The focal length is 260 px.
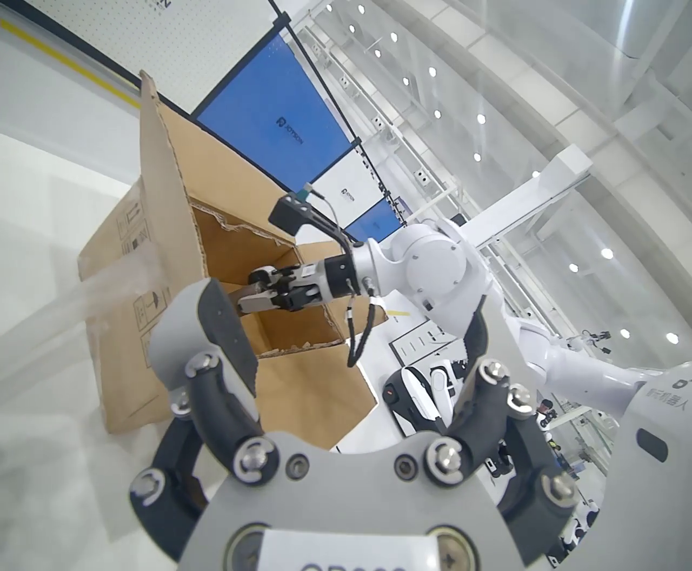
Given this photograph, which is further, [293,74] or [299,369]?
[293,74]

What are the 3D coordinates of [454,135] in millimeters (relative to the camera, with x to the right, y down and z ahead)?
(2625, -3881, 6538)

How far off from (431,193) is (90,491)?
23.124 feet

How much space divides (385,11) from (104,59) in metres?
7.328

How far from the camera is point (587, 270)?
5869mm

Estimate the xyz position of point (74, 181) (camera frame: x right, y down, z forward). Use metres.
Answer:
(-0.438, -0.163, 0.376)

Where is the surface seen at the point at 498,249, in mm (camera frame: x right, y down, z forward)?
(3868, -955, 6769)

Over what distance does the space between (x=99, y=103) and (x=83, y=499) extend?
6.982 ft

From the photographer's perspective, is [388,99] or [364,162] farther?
[388,99]

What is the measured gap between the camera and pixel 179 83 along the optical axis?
177.4 centimetres

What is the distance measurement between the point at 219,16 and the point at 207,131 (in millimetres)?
831

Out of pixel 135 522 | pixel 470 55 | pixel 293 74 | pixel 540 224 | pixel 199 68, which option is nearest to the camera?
pixel 135 522

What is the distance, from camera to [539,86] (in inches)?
193.62

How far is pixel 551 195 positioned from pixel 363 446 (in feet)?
21.422

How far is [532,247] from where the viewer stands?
6527 millimetres

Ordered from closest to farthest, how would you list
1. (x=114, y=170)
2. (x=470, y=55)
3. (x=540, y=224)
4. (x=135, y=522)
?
(x=135, y=522) → (x=114, y=170) → (x=470, y=55) → (x=540, y=224)

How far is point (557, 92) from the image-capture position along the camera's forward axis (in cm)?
485.1

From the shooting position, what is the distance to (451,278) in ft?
0.994

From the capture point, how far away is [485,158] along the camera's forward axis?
20.579 ft

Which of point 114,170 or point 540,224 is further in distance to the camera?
point 540,224

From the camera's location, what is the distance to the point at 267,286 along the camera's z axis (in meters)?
0.332

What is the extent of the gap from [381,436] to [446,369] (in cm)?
79.1

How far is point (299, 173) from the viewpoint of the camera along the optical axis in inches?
118.76
